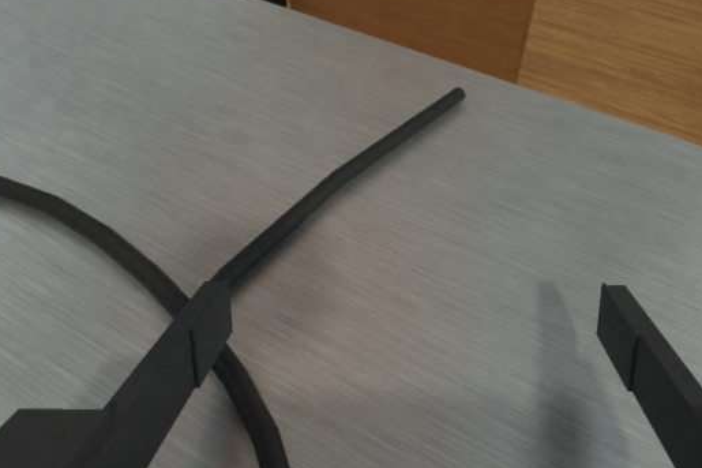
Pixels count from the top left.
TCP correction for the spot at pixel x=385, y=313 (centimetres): left by 0.9 / down by 1.3
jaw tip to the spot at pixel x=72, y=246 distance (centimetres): 11.2
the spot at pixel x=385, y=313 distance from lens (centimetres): 16.2
